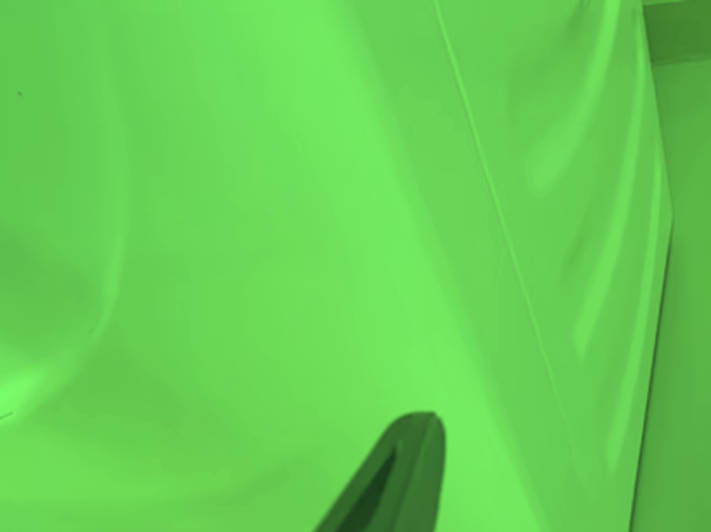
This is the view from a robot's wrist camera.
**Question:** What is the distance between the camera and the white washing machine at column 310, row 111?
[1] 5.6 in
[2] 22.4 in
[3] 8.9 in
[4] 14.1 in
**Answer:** [3]

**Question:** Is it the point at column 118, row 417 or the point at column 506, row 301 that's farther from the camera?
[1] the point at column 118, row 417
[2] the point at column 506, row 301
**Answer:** [1]

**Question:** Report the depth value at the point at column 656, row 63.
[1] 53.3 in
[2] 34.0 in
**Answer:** [2]

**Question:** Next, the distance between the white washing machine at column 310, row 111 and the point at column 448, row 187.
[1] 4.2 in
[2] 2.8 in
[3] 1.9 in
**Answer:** [3]

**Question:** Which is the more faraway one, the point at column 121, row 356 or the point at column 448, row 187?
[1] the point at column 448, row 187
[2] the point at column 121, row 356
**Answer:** [2]

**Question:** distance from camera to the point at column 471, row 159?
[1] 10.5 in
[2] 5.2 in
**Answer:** [1]

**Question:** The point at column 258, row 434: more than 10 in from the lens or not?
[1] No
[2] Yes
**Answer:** [2]

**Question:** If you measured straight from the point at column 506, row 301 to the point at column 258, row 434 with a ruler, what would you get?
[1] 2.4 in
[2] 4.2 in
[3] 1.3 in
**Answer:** [2]

